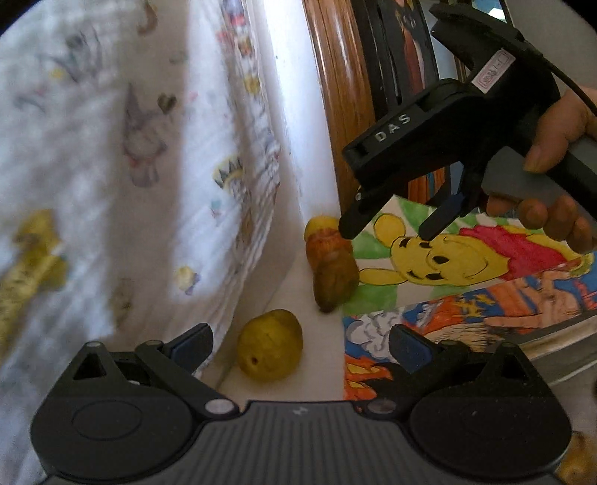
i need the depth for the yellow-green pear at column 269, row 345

20.6 centimetres.

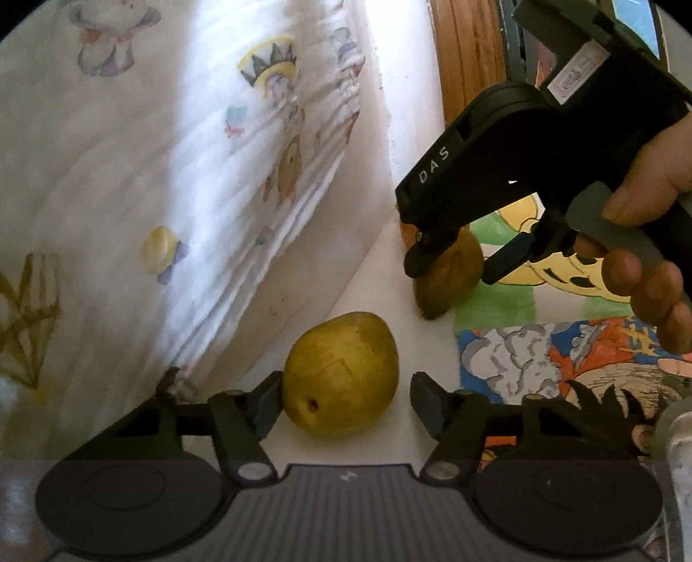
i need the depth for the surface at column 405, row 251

29.0 centimetres.

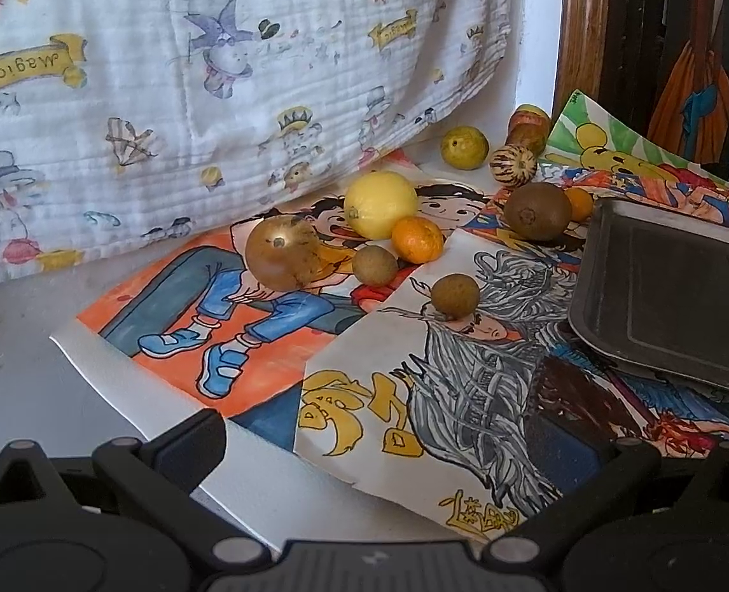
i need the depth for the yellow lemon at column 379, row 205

34.9 centimetres.

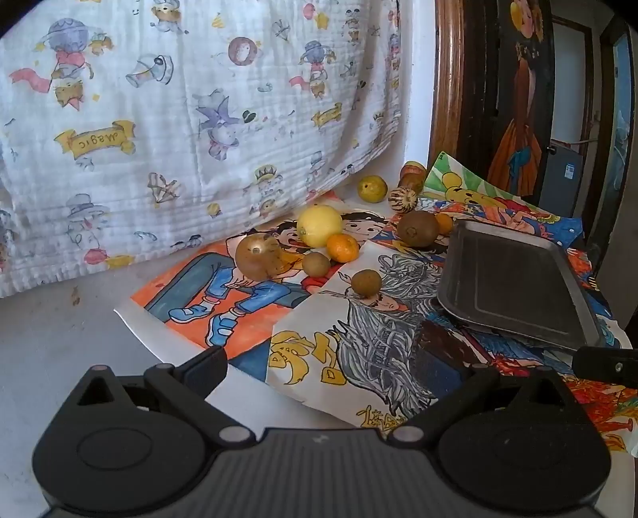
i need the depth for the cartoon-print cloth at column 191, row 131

24.1 centimetres.

